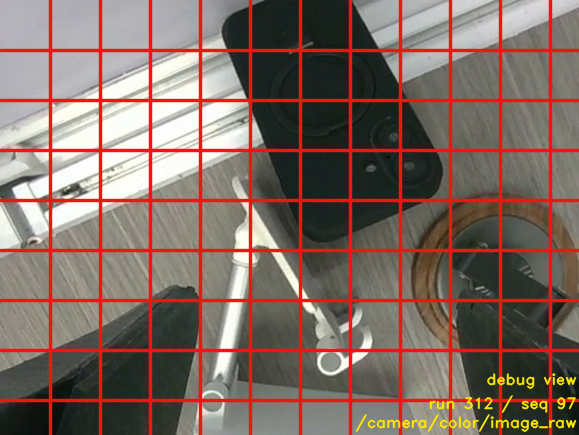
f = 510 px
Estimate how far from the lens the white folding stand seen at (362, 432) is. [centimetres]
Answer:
23.8 centimetres.
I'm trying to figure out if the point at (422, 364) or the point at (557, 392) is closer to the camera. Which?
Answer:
The point at (557, 392).
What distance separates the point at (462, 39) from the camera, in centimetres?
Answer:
27.3 centimetres.
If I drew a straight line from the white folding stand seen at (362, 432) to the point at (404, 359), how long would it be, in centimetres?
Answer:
5.6 centimetres.
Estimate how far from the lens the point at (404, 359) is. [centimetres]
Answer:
27.9 centimetres.
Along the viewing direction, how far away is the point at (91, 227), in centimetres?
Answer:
28.1 centimetres.
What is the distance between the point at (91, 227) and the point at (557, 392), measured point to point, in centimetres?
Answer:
25.2 centimetres.
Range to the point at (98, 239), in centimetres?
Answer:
28.2 centimetres.
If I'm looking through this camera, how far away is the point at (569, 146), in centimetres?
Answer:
26.5 centimetres.
